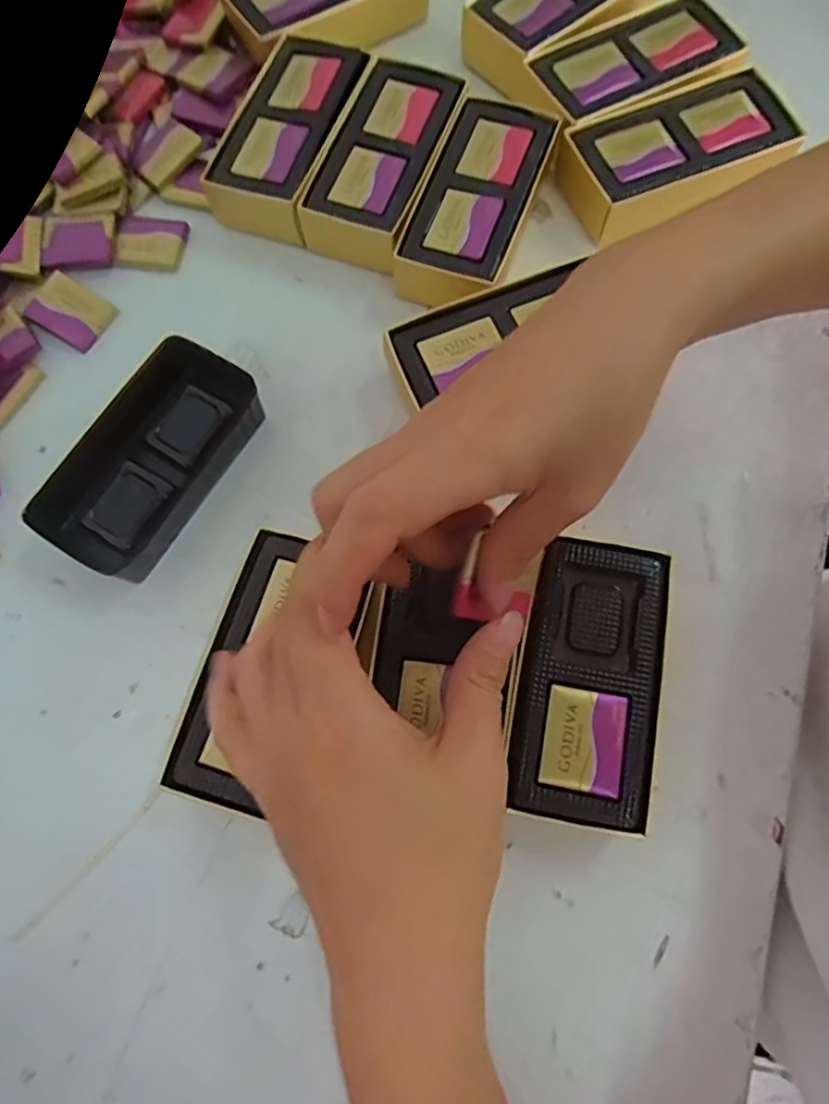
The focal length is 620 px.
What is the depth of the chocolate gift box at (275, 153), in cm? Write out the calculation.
Edge pixels: (316, 40), (244, 232)
Real span ≈ 11.7 cm
Span in the image = √((316 − 244)² + (232 − 40)²) = 205 px
Depth = focal length × real span / span in the image = 620 × 11.7 / 205 = 35.4 cm
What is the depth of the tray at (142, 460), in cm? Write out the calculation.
Edge pixels: (223, 358), (73, 558)
Real span ≈ 12.4 cm
Span in the image = √((223 − 73)² + (558 − 358)²) = 250 px
Depth = focal length × real span / span in the image = 620 × 12.4 / 250 = 30.8 cm
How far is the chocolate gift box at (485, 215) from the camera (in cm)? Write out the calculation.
Edge pixels: (512, 104), (431, 306)
Real span ≈ 11.7 cm
Span in the image = √((512 − 431)² + (306 − 104)²) = 218 px
Depth = focal length × real span / span in the image = 620 × 11.7 / 218 = 33.3 cm
